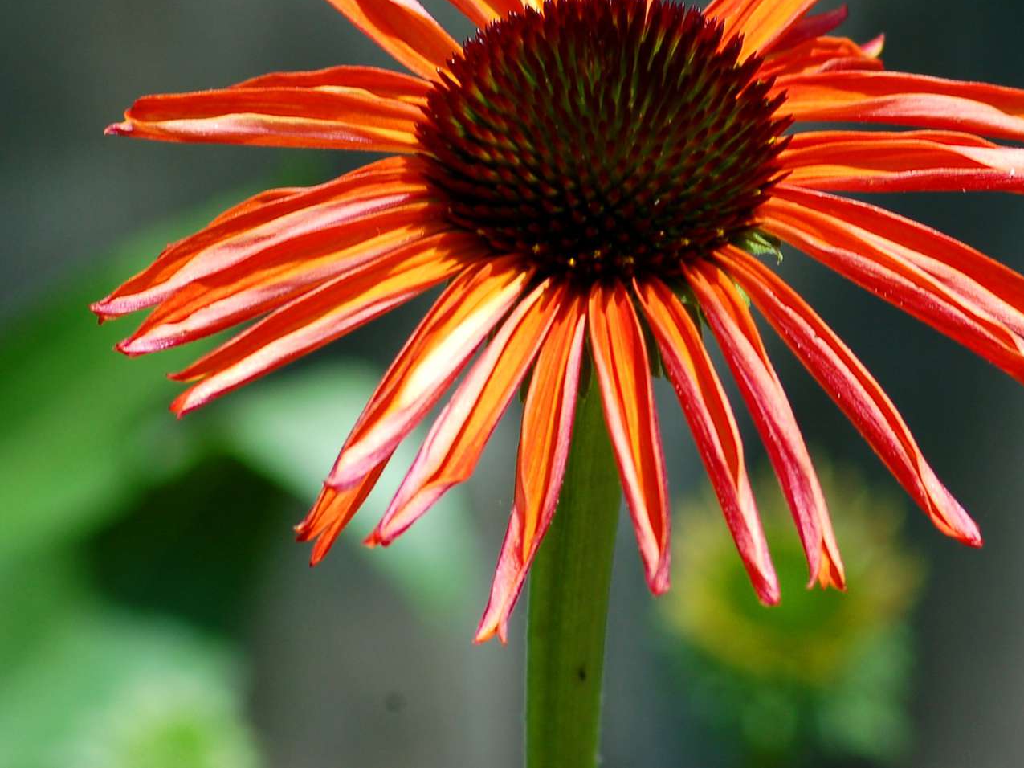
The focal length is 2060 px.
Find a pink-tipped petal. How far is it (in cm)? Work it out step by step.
Pixel: (539, 462)
Opposite edges: (498, 635), (575, 298)
Apparent size = √((575 - 498)² + (635 - 298)²) = 346 px
Physical size ≈ 2.8 cm
Distance = focal length × physical size / apparent size = 2060 × 2.8 / 346 = 16.7 cm
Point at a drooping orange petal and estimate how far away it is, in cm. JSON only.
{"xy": [949, 165], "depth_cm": 18.8}
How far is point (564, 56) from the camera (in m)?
0.202
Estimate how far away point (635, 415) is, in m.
0.168
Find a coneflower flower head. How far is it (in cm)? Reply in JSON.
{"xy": [599, 205], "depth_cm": 19.2}
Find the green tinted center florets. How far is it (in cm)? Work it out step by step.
Pixel: (602, 138)
Opposite edges: (422, 135), (780, 138)
Apparent size = √((780 - 422)² + (138 - 135)²) = 358 px
Physical size ≈ 3.4 cm
Distance = focal length × physical size / apparent size = 2060 × 3.4 / 358 = 19.6 cm
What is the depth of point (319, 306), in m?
0.176
